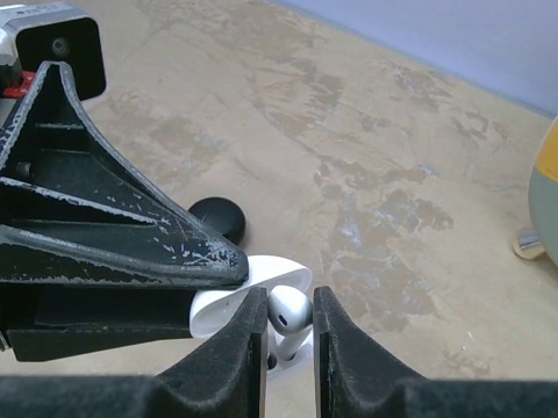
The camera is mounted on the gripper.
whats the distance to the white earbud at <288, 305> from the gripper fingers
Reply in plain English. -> The fingertips are 8 millimetres from the white earbud at <288, 305>.
